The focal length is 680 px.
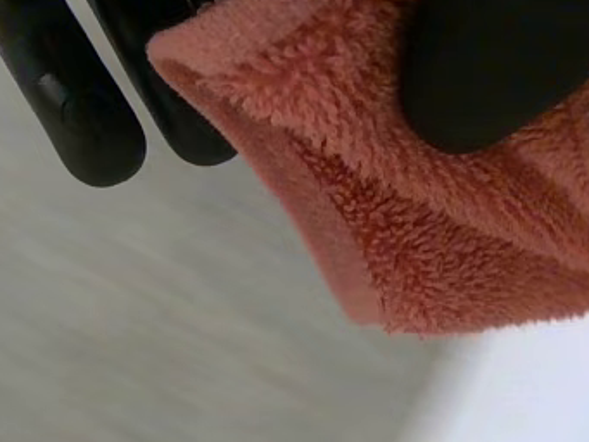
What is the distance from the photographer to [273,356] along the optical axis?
1.906 ft

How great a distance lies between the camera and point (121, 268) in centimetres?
54.9

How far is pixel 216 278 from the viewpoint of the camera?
22.63 inches

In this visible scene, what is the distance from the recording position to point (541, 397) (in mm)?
449

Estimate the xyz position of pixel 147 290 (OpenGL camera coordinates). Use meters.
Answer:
(-0.119, -0.056, -0.553)

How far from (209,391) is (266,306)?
8.4 centimetres

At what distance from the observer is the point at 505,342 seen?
526 millimetres

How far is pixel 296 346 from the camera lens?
0.59 m

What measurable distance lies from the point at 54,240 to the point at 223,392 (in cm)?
18.3

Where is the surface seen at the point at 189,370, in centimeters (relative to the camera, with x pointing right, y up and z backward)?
(-8.5, -12.0, -55.5)

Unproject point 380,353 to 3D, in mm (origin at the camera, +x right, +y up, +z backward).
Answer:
(77, -117, -614)

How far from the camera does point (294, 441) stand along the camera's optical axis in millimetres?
575

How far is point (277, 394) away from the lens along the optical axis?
576mm

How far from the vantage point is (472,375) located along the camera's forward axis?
541 mm

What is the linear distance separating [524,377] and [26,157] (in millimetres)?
410
